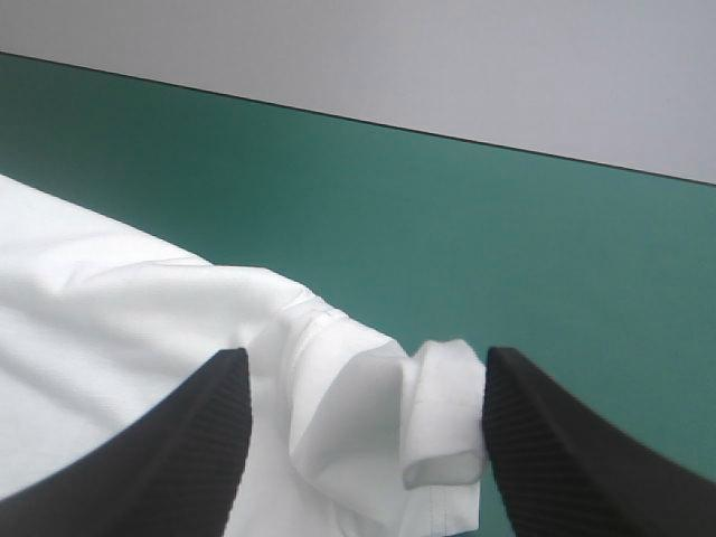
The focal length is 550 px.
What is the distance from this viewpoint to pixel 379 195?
0.359m

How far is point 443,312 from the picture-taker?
321mm

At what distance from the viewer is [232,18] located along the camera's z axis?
1.427 ft

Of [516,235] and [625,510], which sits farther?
[516,235]

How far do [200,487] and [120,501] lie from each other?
0.026m

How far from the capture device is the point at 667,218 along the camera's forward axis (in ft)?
1.155

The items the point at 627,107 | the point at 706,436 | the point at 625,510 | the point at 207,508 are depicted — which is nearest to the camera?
the point at 625,510

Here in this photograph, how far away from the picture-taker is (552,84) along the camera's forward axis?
40.8cm

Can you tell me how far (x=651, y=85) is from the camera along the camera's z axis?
0.407m

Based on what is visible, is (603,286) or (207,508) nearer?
(207,508)

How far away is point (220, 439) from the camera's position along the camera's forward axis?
0.100 meters

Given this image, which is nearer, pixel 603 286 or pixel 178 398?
pixel 178 398

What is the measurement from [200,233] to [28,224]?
0.097 m

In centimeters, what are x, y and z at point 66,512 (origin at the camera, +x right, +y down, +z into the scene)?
(-3.3, 3.1, 6.4)

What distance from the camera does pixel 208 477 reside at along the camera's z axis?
0.095 meters

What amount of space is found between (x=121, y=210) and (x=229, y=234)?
2.82 inches

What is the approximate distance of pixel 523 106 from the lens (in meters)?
0.398

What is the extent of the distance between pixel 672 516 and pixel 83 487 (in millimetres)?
70

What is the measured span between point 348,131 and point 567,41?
0.189 m

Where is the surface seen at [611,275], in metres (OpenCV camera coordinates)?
(0.153, 0.020, 0.333)

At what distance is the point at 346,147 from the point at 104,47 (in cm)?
20.4

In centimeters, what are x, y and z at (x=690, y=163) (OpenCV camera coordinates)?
(22.3, -5.3, 37.2)

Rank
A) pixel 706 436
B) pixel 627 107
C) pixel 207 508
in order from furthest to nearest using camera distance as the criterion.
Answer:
pixel 627 107 > pixel 706 436 > pixel 207 508
